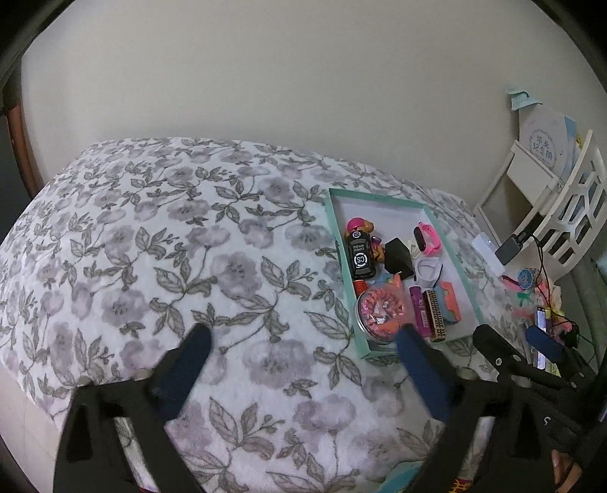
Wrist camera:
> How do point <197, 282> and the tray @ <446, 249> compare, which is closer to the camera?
Point <197, 282>
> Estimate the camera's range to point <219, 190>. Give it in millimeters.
Around 395mm
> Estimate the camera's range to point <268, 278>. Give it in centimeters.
Around 30.1cm
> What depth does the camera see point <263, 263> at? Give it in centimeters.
Around 31.5cm
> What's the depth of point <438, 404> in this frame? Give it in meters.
Around 0.064m
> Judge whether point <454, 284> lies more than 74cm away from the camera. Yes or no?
No
